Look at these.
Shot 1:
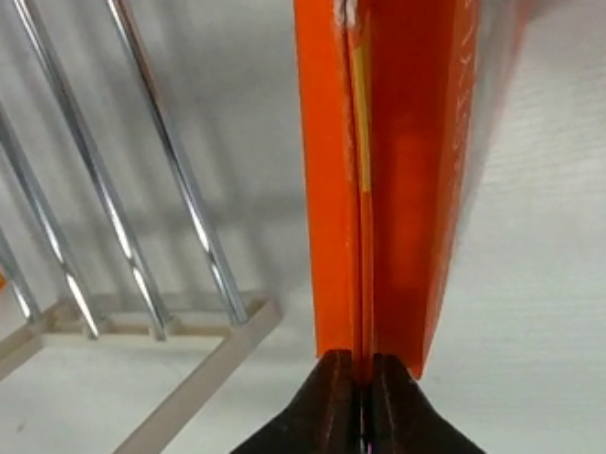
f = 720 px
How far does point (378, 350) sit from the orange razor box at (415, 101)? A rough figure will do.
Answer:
around 0.05 metres
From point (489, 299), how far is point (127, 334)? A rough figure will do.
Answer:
around 0.22 metres
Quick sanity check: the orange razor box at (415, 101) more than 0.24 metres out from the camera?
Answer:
no
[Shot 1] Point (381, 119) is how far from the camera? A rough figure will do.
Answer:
around 0.11 metres
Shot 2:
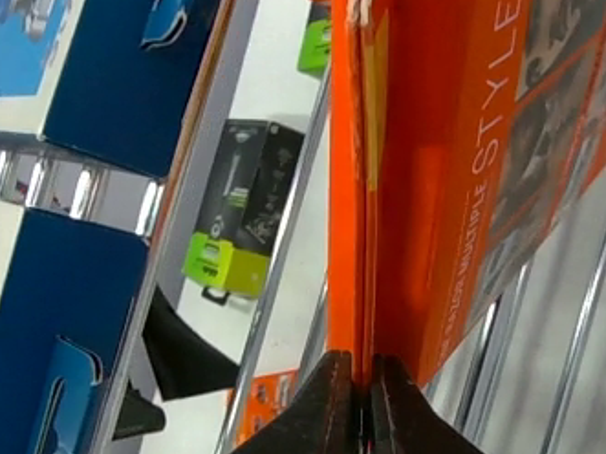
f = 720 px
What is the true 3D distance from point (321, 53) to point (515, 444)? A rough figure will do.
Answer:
around 0.41 metres
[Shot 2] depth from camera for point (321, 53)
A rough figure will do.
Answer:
around 0.71 metres
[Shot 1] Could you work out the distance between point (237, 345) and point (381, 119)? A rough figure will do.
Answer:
around 0.29 metres
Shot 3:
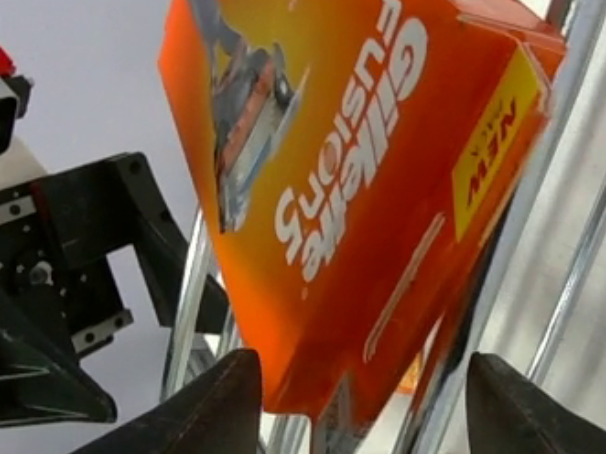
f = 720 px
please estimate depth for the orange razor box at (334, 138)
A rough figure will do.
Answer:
around 0.14 metres
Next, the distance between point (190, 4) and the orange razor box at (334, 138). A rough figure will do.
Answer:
around 0.10 metres
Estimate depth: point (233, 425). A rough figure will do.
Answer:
around 0.12 metres
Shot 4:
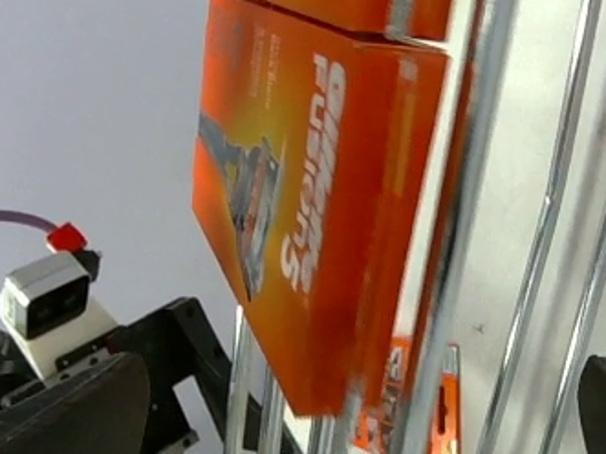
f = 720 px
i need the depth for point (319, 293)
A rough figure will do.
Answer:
around 0.19 metres
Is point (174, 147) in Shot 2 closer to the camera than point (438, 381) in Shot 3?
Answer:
no
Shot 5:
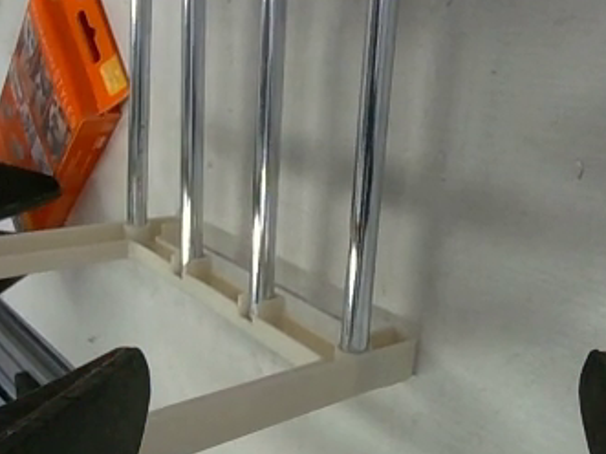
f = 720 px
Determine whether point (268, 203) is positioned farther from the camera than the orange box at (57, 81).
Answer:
no
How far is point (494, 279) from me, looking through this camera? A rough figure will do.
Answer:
around 0.23 metres
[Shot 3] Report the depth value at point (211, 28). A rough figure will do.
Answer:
around 0.20 metres
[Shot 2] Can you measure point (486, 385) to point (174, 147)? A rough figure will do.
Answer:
around 0.39 metres
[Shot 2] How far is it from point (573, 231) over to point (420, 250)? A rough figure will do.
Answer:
around 0.41 metres
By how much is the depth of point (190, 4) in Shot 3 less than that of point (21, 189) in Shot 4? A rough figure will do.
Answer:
0.59 metres
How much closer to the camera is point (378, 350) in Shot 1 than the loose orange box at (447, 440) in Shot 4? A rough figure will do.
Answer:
0.38 metres
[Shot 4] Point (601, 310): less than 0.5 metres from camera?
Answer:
yes
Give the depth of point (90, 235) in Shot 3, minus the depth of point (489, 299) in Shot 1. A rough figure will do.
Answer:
0.05 metres
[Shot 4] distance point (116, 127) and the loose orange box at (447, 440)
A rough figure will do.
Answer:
around 0.51 metres
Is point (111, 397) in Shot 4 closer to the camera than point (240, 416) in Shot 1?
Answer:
yes
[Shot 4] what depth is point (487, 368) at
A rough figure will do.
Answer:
around 0.48 metres
